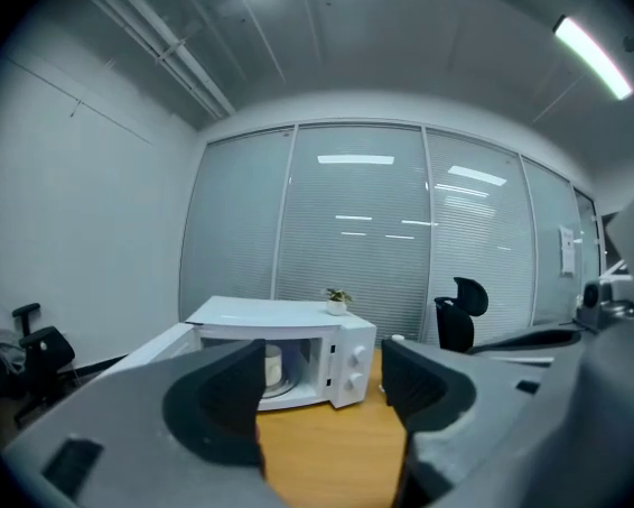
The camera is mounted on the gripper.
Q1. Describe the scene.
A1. A gripper with dark fingertips reaches toward a wooden surface in an office-like room. Ahead of it is an open appliance with a cup-like object inside and a small potted plant on top. Behind are glass partitions with blinds, and office chairs stand to either side.

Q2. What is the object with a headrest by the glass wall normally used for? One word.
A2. Sitting

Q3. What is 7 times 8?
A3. Seven times eight is 56.

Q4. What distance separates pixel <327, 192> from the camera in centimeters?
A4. Approximately 121.1 cm.

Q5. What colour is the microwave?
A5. The microwave is white.

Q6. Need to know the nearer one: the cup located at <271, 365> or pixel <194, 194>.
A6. The cup located at <271, 365>.

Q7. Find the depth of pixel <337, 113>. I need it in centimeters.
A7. Approximately 125.7 cm.

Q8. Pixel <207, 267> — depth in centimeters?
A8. Approximately 136.9 cm.

